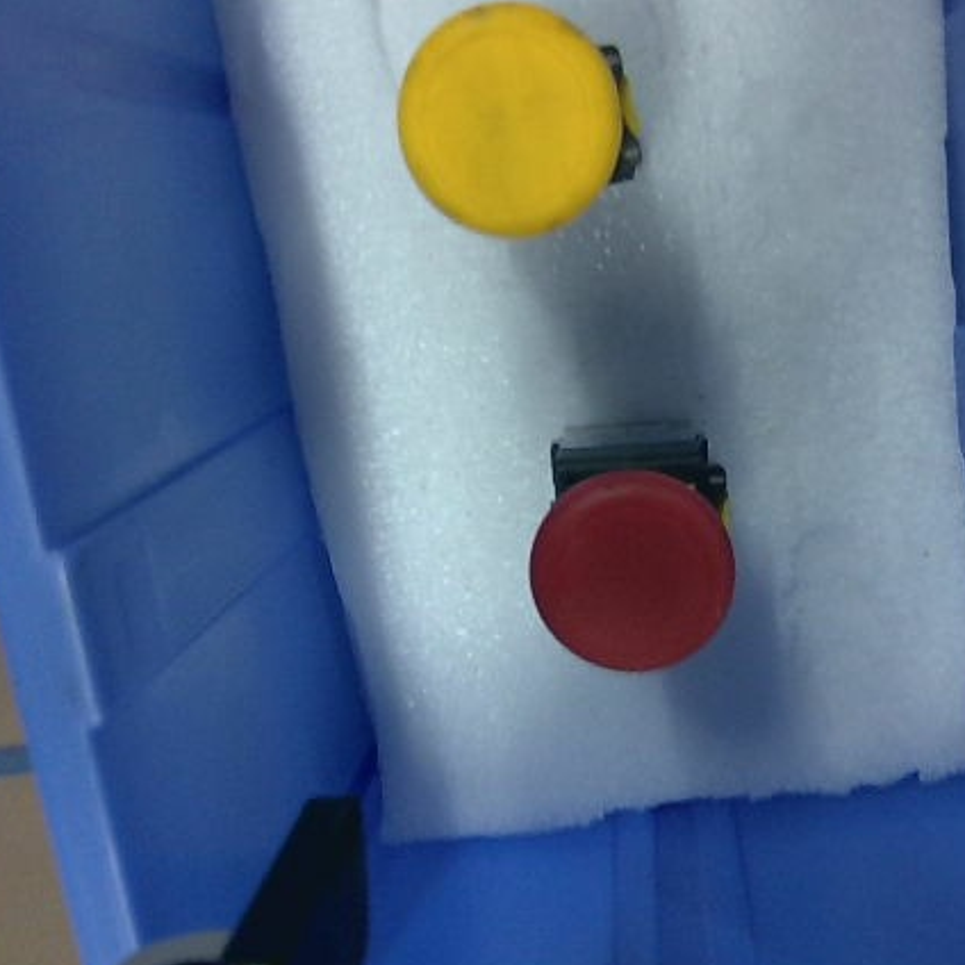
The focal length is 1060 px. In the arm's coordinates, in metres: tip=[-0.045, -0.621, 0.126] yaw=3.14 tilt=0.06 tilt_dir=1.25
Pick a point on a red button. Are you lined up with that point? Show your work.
Red button: at (631, 565)
Going straight down, the gripper lands at: (654, 584)
Gap right in the picture ~ -0.006 m
Gap up in the picture ~ 0.028 m
Picture right, in the arm's axes = (cos(yaw), sin(yaw)) = (cos(3.14), sin(3.14)) = (-1.000, 0.002)
Picture up, in the arm's axes = (-sin(yaw), cos(yaw)) = (-0.002, -1.000)
Move = gap right * picture right + gap up * picture up = -0.006 * (-1.000, 0.002) + 0.028 * (-0.002, -1.000) = (0.006, -0.028) m
New position = tip + move = (-0.045, -0.621) + (0.006, -0.028) = (-0.039, -0.649) m
Length of the move = sqrt(0.006**2 + (-0.028)**2) = 0.029 m
Lined up (within 0.02 m)? 0.029 >= 0.02, so no
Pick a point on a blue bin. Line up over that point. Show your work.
Blue bin: at (51, 99)
Going straight down, the gripper lands at: (654, 584)
Gap right in the picture ~ -0.105 m
Gap up in the picture ~ 0.113 m
Picture right, in the arm's axes = (cos(yaw), sin(yaw)) = (cos(3.14), sin(3.14)) = (-1.000, 0.002)
Picture up, in the arm's axes = (-sin(yaw), cos(yaw)) = (-0.002, -1.000)
Move = gap right * picture right + gap up * picture up = -0.105 * (-1.000, 0.002) + 0.113 * (-0.002, -1.000) = (0.105, -0.113) m
New position = tip + move = (-0.045, -0.621) + (0.105, -0.113) = (0.060, -0.734) m
Length of the move = sqrt(0.105**2 + (-0.113)**2) = 0.154 m
Lined up already (within 0.02 m)? 0.154 >= 0.02, so no
